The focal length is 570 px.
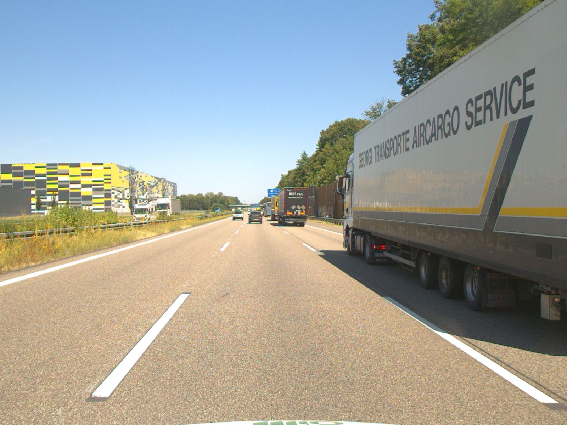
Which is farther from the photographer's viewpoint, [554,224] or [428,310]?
[428,310]

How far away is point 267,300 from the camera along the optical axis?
968 centimetres

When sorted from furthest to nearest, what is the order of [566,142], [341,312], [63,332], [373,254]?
[373,254]
[341,312]
[63,332]
[566,142]

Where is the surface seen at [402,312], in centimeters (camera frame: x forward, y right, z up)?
(877, 181, -145)

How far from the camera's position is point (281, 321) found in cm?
783

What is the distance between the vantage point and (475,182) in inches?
357

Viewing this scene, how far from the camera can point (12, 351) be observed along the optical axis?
608 cm

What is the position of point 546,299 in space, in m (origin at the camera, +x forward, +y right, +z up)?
(7.96, 3.61, -1.14)

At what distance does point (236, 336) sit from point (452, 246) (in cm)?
486

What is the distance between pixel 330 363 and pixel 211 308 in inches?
140

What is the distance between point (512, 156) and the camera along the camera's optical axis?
7.83 metres

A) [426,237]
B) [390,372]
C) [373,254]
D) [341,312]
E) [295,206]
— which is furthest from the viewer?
[295,206]

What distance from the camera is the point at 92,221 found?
87.0 feet

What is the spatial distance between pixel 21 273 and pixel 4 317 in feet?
19.3

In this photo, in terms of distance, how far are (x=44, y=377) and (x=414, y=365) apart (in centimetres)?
353

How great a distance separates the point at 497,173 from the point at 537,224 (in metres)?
1.33

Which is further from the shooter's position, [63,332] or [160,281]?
[160,281]

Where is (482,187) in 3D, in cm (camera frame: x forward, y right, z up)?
(884, 304, 37)

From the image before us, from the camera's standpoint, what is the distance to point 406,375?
544 centimetres

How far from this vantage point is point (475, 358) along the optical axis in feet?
20.1

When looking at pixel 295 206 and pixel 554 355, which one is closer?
pixel 554 355

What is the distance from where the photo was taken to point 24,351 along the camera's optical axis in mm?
6065

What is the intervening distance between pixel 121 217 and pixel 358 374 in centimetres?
3060
